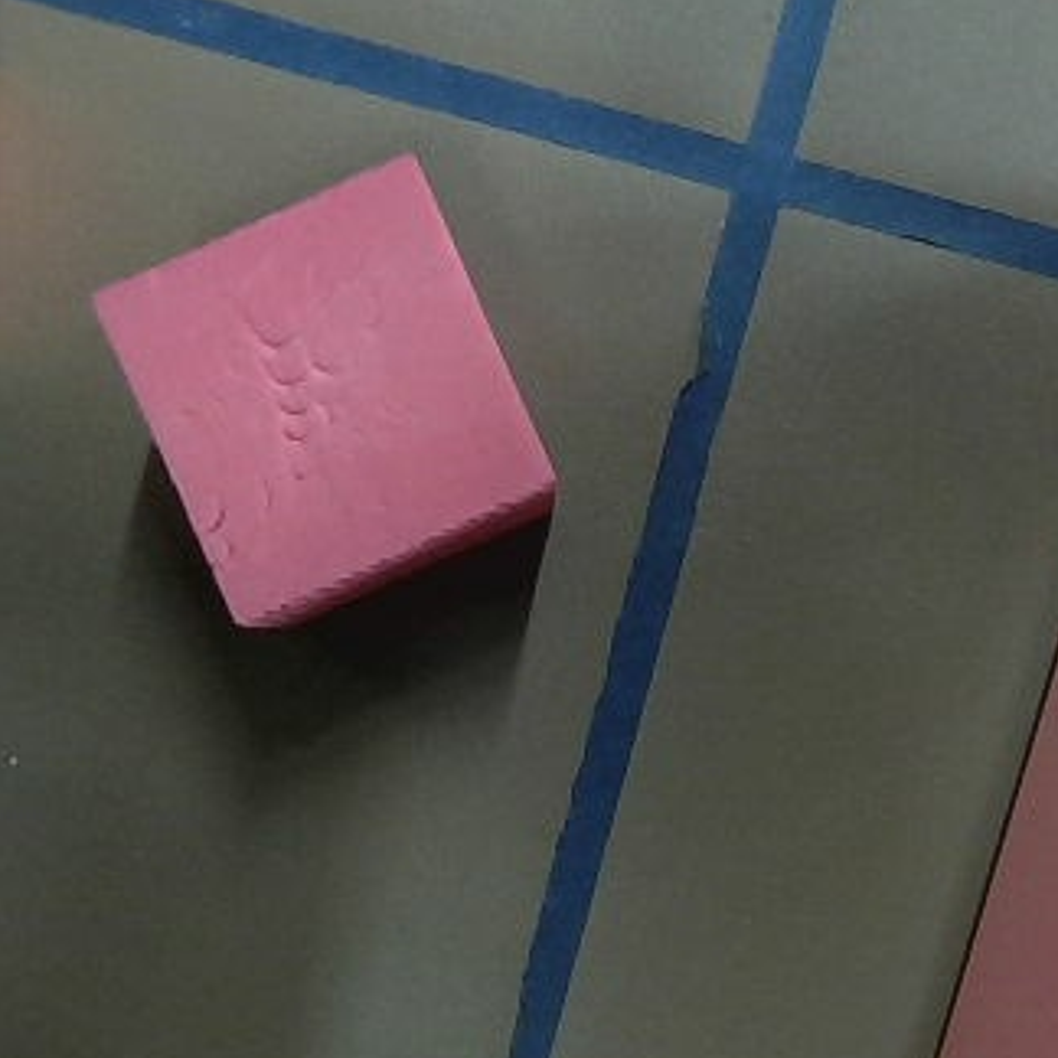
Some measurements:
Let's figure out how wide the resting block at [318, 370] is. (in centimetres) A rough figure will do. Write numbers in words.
six centimetres
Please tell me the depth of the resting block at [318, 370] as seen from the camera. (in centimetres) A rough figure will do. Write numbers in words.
twenty-four centimetres
